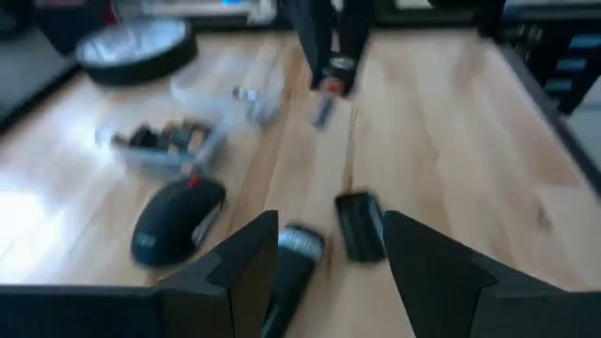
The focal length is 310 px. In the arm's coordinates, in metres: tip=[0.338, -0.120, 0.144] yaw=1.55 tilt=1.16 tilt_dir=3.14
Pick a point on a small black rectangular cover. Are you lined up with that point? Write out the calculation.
Small black rectangular cover: at (358, 225)
Going straight down, the gripper lands: below the picture
Error right in the picture ≈ 0.033 m
Error up in the picture ≈ 0.100 m
Picture right, in the arm's axes = (cos(yaw), sin(yaw)) = (cos(1.55), sin(1.55)) = (0.021, 1.000)
Picture up, in the arm's axes = (-sin(yaw), cos(yaw)) = (-1.000, 0.021)
Move = error right × picture right + error up × picture up = 0.033 × (0.021, 1.000) + 0.100 × (-1.000, 0.021) = (-0.099, 0.035) m
Target = tip + move = (0.338, -0.120) + (-0.099, 0.035) = (0.239, -0.085) m
Distance to move = √((-0.099)² + 0.035²) = 0.105 m
Lined up (within 0.02 m)? 0.105 ≥ 0.02, so no
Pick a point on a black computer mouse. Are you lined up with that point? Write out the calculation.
Black computer mouse: at (177, 218)
Going straight down, the gripper lands: below the picture
Error right in the picture ≈ -0.127 m
Error up in the picture ≈ 0.100 m
Picture right, in the arm's axes = (cos(yaw), sin(yaw)) = (cos(1.55), sin(1.55)) = (0.021, 1.000)
Picture up, in the arm's axes = (-sin(yaw), cos(yaw)) = (-1.000, 0.021)
Move = error right × picture right + error up × picture up = -0.127 × (0.021, 1.000) + 0.100 × (-1.000, 0.021) = (-0.103, -0.125) m
Target = tip + move = (0.338, -0.120) + (-0.103, -0.125) = (0.235, -0.245) m
Distance to move = √((-0.103)² + (-0.125)²) = 0.162 m
Lined up (within 0.02 m)? 0.162 ≥ 0.02, so no
